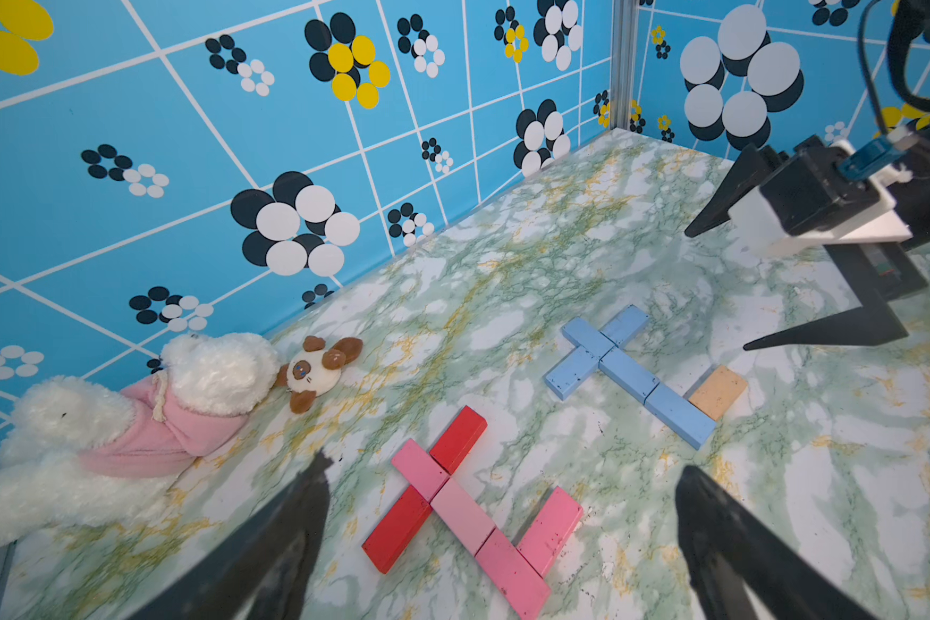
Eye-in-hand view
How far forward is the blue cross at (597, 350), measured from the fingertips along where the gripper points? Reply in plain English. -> The blue cross at (597, 350) lies ahead of the gripper tips, along the gripper axis, by 28.4 cm.
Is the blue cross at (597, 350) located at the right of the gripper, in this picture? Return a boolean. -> true
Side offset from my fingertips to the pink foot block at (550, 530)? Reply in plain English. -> The off-center distance of the pink foot block at (550, 530) from the gripper centerline is 4.9 cm to the right.
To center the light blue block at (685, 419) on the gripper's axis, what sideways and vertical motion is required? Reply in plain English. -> To line the gripper up with the light blue block at (685, 419) in its own frame, it should move 19.0 cm to the right and 18.8 cm down.
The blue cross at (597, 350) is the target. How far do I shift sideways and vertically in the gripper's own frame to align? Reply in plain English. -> The alignment correction needed for the blue cross at (597, 350) in the end effector's frame is 12.2 cm to the right and 17.3 cm down.
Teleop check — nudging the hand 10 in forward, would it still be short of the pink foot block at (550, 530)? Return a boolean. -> false
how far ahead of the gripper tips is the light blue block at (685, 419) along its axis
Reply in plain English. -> The approach-axis offset between the TCP and the light blue block at (685, 419) is 19.8 cm.
